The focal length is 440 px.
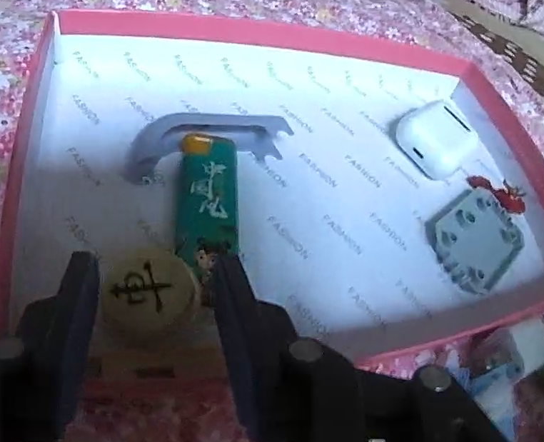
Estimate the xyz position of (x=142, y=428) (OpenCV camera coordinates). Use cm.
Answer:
(-3.6, 6.6, 12.2)

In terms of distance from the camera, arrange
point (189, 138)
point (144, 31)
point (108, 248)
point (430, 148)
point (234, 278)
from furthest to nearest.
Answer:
point (430, 148)
point (144, 31)
point (189, 138)
point (108, 248)
point (234, 278)

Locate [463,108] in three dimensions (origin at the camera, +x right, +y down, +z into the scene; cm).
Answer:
(14.5, -7.5, 29.4)

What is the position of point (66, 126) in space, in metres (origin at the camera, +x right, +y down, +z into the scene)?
(-0.090, -0.041, 0.174)

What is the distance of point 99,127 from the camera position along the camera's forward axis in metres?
0.179

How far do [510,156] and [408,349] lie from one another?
0.561ft

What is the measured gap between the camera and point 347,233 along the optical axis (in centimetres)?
19.3

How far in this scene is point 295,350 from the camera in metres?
0.087

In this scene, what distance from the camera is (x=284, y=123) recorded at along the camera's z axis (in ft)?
0.635

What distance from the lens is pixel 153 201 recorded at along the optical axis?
16.7 centimetres

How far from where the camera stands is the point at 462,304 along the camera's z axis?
0.192m

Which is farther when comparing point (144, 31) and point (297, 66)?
point (297, 66)

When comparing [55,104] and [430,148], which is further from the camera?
[430,148]

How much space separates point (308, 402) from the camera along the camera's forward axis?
7.7 cm

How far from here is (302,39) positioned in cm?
23.7

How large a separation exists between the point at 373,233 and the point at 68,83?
6.43 inches

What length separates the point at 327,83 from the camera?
257 mm

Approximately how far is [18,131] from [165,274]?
0.072 m

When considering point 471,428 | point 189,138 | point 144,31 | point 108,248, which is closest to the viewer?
point 471,428

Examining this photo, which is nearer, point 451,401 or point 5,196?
point 451,401

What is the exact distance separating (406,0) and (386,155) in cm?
41.3
